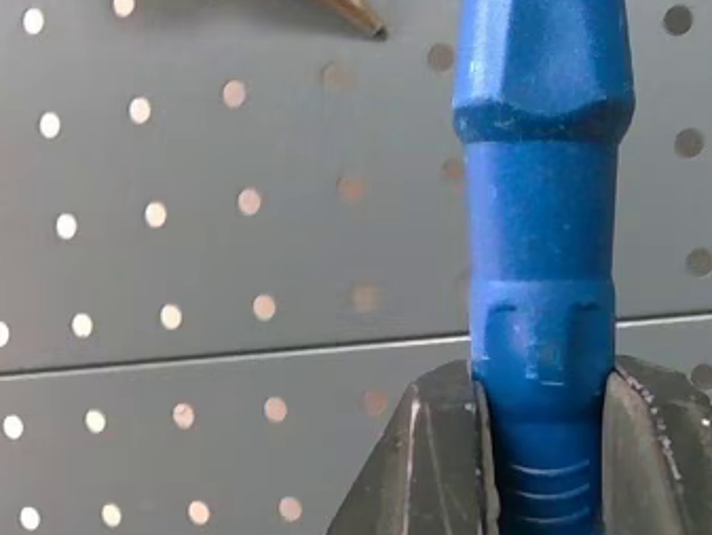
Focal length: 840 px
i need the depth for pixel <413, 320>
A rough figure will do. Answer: Around 18 centimetres.
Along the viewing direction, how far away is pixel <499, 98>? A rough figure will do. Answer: The depth is 9 centimetres.
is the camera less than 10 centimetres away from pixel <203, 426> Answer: No
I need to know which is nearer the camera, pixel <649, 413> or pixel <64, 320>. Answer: It looks like pixel <649, 413> is nearer.
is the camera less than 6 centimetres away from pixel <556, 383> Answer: No
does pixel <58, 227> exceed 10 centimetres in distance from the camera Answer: Yes
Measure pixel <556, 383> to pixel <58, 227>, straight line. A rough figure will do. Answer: roughly 16 centimetres
